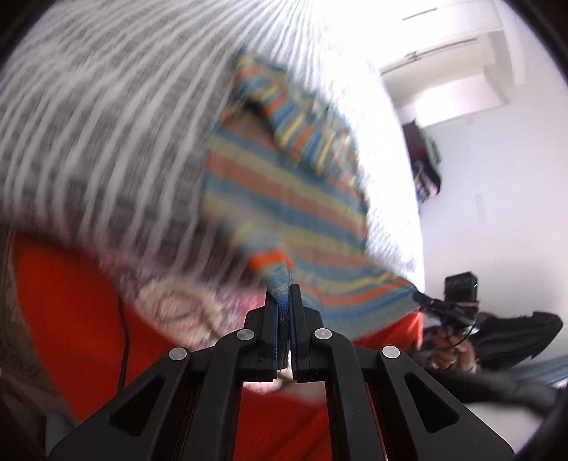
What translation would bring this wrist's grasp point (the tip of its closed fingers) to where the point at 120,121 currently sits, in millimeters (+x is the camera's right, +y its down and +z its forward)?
(-161, -149, 24)

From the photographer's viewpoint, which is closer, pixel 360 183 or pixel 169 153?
pixel 169 153

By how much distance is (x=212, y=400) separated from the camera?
0.041 m

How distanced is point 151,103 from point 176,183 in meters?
0.110

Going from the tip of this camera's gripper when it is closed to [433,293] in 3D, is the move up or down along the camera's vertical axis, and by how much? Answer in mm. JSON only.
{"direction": "down", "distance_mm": 619}

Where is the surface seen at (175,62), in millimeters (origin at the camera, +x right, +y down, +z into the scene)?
(-149, -244, 210)

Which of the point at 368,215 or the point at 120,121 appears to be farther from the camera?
the point at 368,215

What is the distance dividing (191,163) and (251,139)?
82 mm

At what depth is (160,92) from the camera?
7.62 inches

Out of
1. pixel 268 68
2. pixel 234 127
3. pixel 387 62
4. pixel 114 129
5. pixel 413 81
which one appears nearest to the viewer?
pixel 114 129

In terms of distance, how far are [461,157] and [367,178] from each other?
7.986 ft

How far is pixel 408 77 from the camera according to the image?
2.061m

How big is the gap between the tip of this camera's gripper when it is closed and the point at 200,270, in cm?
10.8

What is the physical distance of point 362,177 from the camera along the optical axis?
500 millimetres

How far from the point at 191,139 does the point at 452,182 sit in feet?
8.861

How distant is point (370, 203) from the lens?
0.510m

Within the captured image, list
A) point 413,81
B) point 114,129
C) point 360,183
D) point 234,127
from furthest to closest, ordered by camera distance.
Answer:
1. point 413,81
2. point 360,183
3. point 234,127
4. point 114,129

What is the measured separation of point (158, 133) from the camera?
0.613 feet

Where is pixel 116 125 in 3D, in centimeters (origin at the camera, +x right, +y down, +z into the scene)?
(-16.3, -10.9, 15.0)

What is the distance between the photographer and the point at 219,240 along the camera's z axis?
21.5 cm

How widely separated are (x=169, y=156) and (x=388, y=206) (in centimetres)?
60.3

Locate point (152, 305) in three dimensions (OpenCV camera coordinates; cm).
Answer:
(-12.4, 6.7, 17.7)

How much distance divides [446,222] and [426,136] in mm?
1033

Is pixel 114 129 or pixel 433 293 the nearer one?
pixel 114 129

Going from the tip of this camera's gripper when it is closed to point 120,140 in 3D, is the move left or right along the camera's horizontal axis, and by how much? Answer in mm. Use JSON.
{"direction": "left", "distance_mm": 153}

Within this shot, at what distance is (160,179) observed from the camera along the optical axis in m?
0.183

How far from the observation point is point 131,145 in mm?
161
